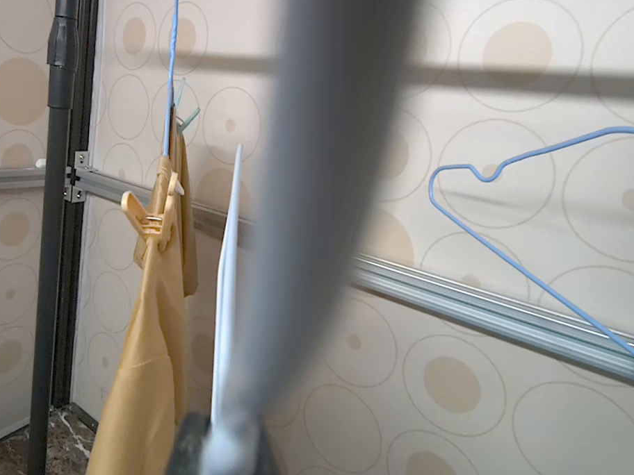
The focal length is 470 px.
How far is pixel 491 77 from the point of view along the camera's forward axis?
501 mm

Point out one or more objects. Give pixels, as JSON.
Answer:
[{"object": "white hanger", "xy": [320, 113]}]

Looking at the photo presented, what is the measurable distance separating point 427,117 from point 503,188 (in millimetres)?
101

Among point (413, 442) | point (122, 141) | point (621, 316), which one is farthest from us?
point (122, 141)

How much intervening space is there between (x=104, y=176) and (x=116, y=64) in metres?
0.184

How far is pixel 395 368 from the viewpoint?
0.609m

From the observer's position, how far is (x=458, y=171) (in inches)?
20.95

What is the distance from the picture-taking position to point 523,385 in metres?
0.552

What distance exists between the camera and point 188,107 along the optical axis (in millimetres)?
674

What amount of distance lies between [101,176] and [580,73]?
0.676 m

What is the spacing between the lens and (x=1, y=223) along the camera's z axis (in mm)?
700

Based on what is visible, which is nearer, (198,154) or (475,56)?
(475,56)

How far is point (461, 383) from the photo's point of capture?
57.9 cm

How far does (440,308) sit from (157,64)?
0.519 m

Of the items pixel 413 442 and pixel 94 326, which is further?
pixel 94 326

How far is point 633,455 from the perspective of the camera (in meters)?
0.523

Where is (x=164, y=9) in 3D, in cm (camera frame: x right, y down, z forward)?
(-23.8, -33.5, 66.4)

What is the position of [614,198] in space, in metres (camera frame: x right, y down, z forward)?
(0.259, -0.038, 0.483)
